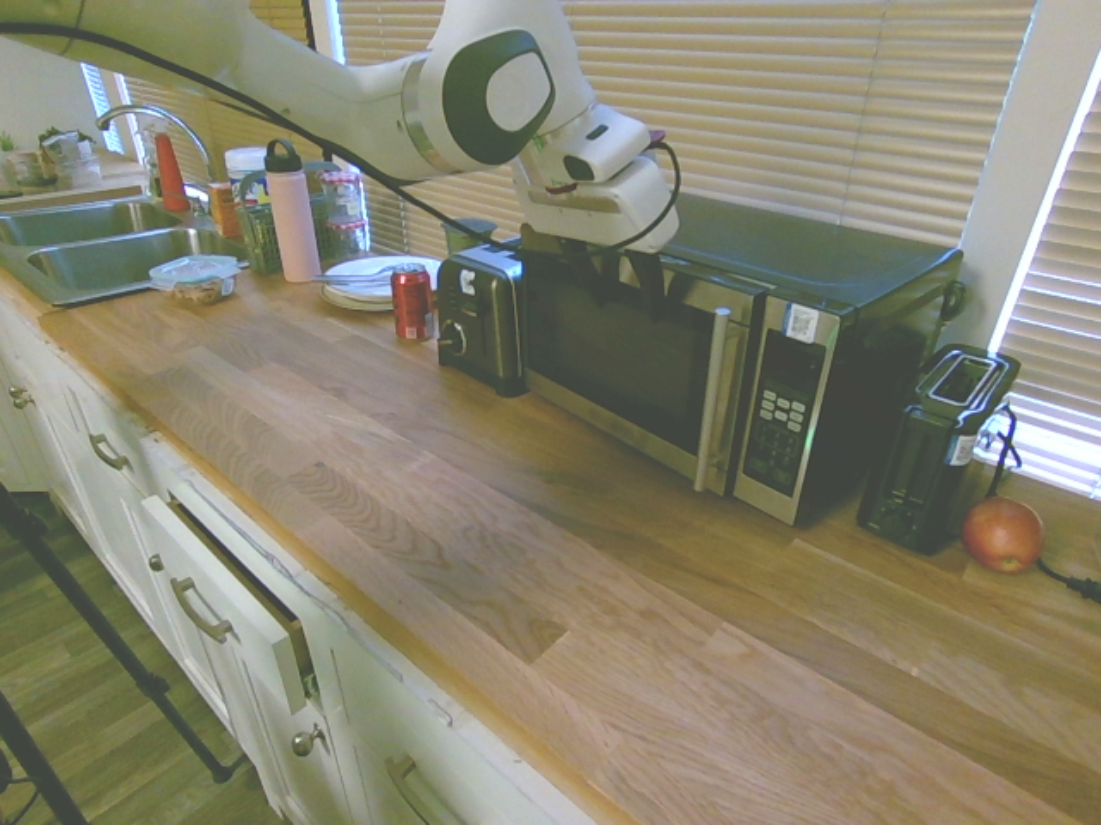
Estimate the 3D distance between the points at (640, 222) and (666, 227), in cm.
2.6
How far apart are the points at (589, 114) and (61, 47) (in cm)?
36.7
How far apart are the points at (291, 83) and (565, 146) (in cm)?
21.5
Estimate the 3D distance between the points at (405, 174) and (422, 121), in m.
0.076
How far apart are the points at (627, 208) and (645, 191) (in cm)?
2.3
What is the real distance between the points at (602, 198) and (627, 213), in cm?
3.1
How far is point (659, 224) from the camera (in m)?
0.580
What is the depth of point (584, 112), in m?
0.568
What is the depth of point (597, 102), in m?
0.580
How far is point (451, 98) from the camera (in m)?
0.476
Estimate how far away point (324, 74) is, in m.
0.519
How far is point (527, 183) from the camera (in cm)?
68.1
